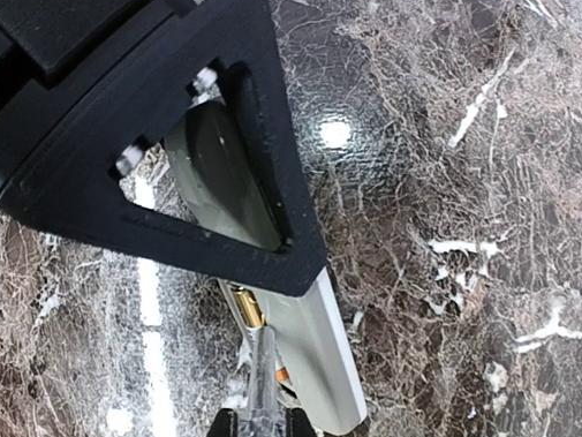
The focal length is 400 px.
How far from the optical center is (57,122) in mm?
53

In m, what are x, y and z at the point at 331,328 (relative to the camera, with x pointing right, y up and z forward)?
(0.013, -0.034, 0.121)

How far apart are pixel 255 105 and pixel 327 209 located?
0.391ft

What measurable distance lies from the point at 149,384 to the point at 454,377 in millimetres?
159

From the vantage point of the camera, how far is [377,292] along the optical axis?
189 mm

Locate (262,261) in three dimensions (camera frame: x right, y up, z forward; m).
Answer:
(-0.007, -0.010, 0.096)

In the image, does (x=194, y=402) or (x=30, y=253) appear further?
(x=30, y=253)

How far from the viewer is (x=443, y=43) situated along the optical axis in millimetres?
210

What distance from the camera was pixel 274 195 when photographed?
0.10m

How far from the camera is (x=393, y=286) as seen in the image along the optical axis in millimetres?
189

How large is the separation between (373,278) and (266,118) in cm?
12.5

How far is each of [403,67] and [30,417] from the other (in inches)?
12.27

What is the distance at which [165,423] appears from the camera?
18.4cm

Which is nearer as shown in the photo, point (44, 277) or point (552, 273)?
point (552, 273)

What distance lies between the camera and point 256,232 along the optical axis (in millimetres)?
105

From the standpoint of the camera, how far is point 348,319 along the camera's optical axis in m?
0.19

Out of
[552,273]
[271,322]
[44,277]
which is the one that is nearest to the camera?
[271,322]

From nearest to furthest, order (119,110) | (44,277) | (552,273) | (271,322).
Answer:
(119,110) < (271,322) < (552,273) < (44,277)

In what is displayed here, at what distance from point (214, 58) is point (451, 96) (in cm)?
17.3

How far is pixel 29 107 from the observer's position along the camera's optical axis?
0.165 ft

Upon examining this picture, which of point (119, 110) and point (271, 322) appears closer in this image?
point (119, 110)

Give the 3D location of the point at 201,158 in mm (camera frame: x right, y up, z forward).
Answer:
(-23, 16, 100)

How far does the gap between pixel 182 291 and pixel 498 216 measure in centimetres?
17.0
